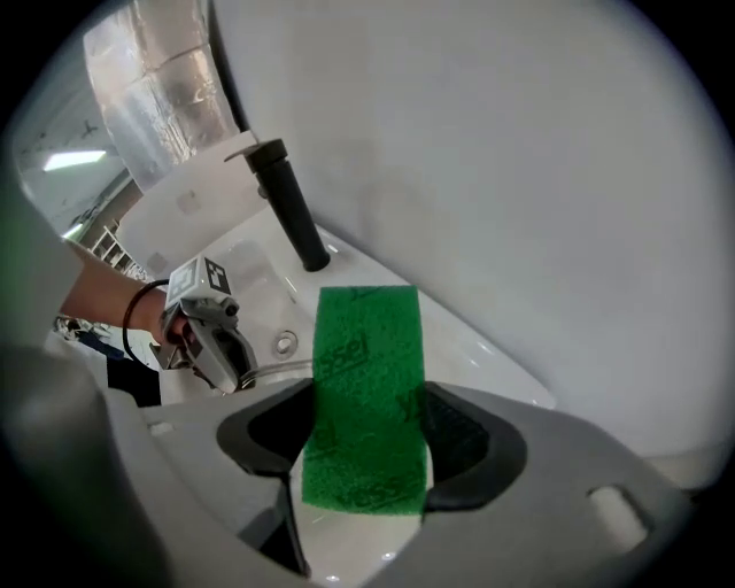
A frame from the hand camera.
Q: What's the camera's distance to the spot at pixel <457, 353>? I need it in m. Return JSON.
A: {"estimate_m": 0.157}
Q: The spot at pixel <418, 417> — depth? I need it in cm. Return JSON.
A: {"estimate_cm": 7.8}
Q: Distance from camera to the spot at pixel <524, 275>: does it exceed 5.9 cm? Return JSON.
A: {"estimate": true}
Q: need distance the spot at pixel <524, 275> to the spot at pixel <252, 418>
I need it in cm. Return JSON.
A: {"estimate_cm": 16.9}
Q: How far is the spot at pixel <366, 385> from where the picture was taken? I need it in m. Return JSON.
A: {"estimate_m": 0.087}
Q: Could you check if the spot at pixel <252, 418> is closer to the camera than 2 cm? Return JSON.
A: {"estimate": false}
